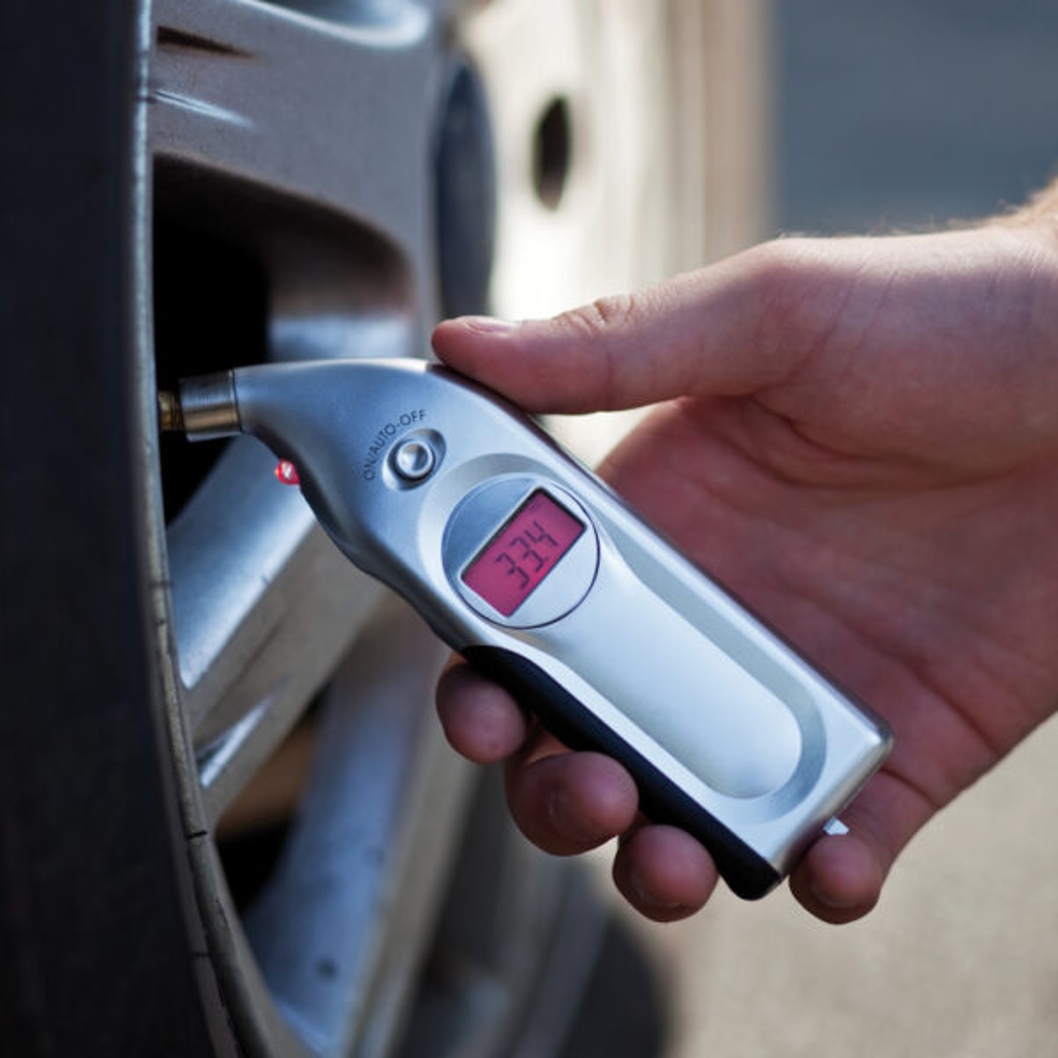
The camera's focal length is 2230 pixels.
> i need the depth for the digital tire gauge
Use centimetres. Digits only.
42.0
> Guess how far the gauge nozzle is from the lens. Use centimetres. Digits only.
40.6
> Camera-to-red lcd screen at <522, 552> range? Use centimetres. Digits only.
42.3
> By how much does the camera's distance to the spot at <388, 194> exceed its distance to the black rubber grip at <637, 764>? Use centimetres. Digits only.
7.7
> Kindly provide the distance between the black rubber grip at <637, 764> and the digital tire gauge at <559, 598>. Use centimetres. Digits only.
3.4
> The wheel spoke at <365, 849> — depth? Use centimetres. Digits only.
52.5
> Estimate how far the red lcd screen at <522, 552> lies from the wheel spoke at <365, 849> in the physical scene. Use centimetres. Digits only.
13.0
